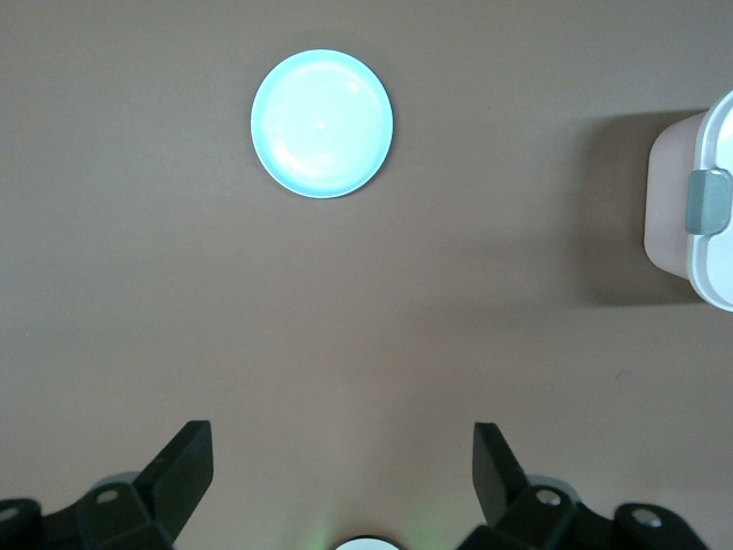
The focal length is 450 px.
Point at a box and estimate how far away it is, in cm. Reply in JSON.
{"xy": [692, 206], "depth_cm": 45.4}
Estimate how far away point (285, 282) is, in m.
0.635
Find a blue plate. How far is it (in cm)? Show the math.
Location: (321, 124)
Edge pixels: (321, 49), (321, 198)
Apparent size = 198 − 49 = 149 px
Physical size ≈ 18.7 cm
Depth = focal length × physical size ÷ apparent size = 450 × 18.7 ÷ 149 = 56.5 cm
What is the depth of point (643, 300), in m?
0.622
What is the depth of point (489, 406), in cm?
66.0
